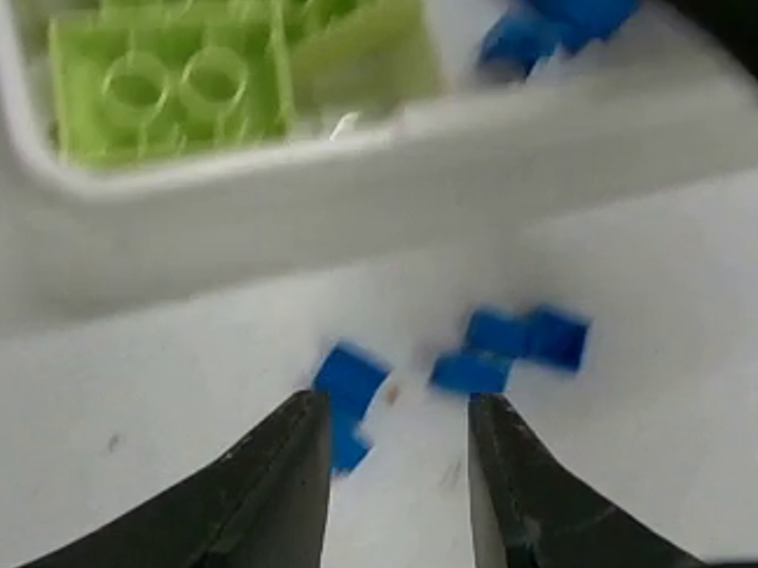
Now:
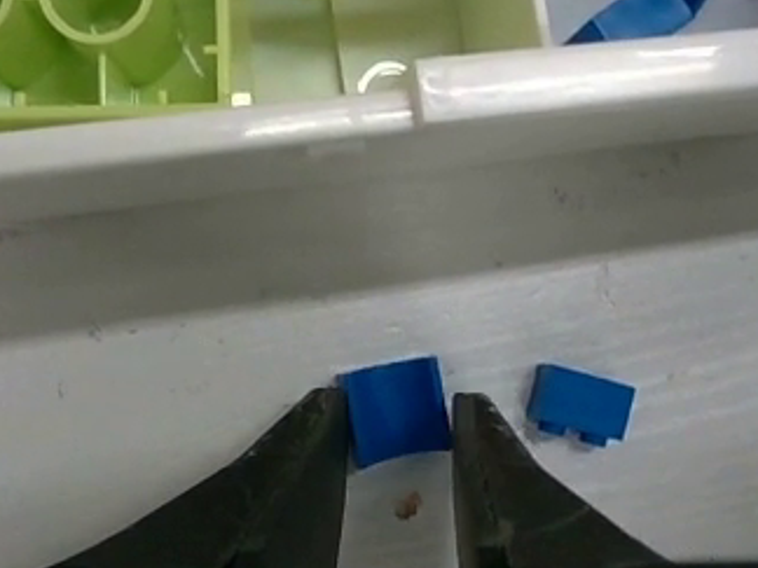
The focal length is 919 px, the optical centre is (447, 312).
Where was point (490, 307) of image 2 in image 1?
[424, 265]
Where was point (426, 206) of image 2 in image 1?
[379, 205]
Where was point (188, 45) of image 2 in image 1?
[262, 110]
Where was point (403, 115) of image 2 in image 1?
[392, 136]
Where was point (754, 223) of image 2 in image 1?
[581, 202]
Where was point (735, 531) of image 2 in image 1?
[593, 395]
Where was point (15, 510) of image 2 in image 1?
[141, 414]
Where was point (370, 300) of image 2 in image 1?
[350, 265]
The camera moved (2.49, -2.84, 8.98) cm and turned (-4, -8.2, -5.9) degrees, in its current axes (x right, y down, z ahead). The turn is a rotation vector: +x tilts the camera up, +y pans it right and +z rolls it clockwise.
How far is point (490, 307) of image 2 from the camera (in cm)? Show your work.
Match in image 1: (424, 265)
Lens distortion: small
With the camera's turn undone = (424, 265) rotated by (4, 8.2, 5.9) degrees = (565, 204)
Shift in y = 204 − 307 = -103 px
Pixels from centre = 204 − 312 = -108 px
Depth = (focal length × move down − pixels from centre × move ahead) ÷ shift = (919 × (-2.84) − (-108) × 8.98) ÷ (-103) = (-2609.96 − (-969.84)) ÷ (-103) = -1640.12 ÷ (-103) = 15.9 cm
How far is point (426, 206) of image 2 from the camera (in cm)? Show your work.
Match in image 1: (379, 205)
Lens distortion: small
With the camera's turn undone = (379, 205) rotated by (4, 8.2, 5.9) degrees = (525, 140)
Shift in x = 525 − 426 = 99 px
Pixels from centre = 525 − 447 = 78 px
Depth = (focal length × move right − pixels from centre × move ahead) ÷ shift = (919 × 2.49 − 78 × 8.98) ÷ 99 = (2288.31 − 700.44) ÷ 99 = 1587.87 ÷ 99 = 16.0 cm
